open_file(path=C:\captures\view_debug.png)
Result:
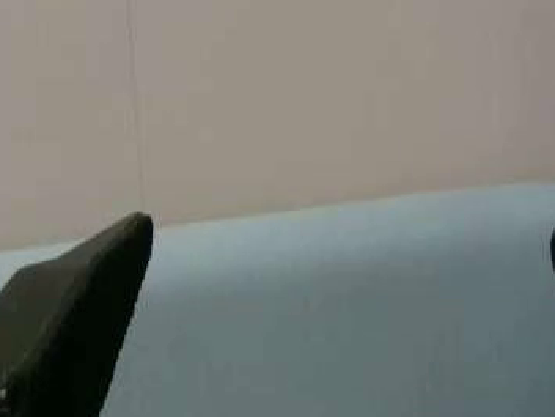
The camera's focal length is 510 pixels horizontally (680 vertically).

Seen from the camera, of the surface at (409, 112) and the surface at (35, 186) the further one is the surface at (409, 112).
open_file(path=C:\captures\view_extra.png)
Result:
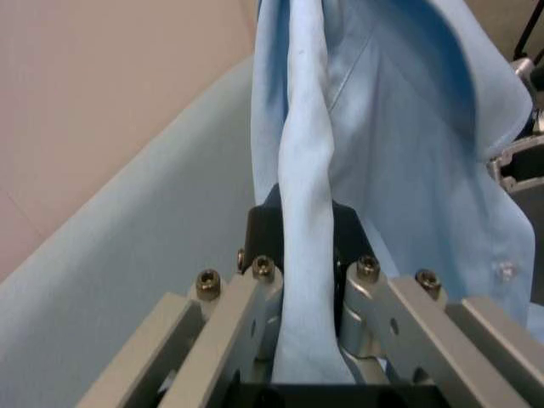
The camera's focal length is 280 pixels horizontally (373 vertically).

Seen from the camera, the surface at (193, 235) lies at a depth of 550 millimeters.
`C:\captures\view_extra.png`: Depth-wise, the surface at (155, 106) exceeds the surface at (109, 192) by 154 millimeters.
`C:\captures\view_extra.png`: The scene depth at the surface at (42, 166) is 453 millimeters.
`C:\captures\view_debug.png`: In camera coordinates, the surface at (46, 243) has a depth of 574 millimeters.
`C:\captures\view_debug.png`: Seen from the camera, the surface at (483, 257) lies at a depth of 585 millimeters.
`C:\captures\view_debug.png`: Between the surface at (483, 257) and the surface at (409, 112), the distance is 175 millimeters.
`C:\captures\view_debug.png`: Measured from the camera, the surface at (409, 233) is 574 millimeters away.
